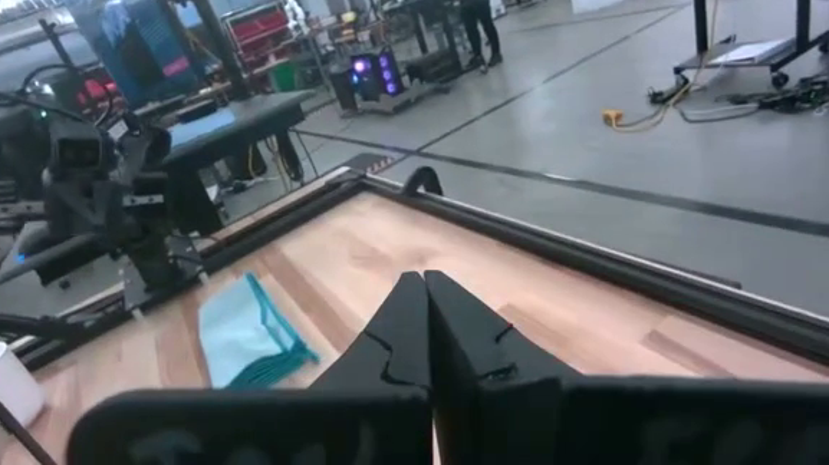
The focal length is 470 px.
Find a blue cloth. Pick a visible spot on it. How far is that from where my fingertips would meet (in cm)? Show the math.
Where the fingertips would meet: pixel (415, 288), depth: about 10.9 cm
Blue cloth: pixel (256, 327), depth: about 53.7 cm
Ahead = object depth - fingertip depth = 53.7 - 10.9 = 42.8 cm
Right of the fingertips: about -14.3 cm
Down from the fingertips: about 11.9 cm
Straight-line distance = sqrt(ahead^2 + right^2 + down^2) = sqrt(42.8^2 + (-14.3)^2 + 11.9^2) = 46.7 cm
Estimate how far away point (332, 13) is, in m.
5.066
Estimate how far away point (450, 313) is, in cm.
8.0
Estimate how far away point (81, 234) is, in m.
0.494
